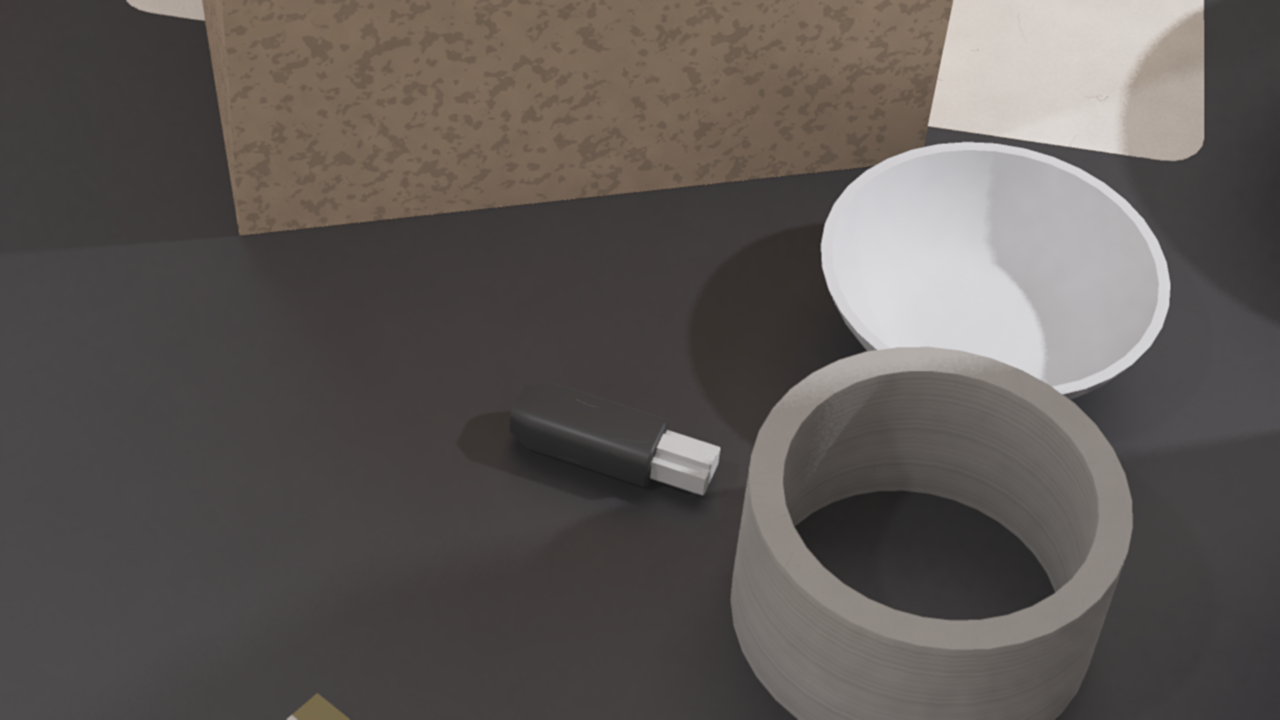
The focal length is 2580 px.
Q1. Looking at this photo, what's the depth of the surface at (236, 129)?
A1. 69.2 cm

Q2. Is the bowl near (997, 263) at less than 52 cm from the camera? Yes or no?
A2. no

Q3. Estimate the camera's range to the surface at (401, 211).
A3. 72.9 cm

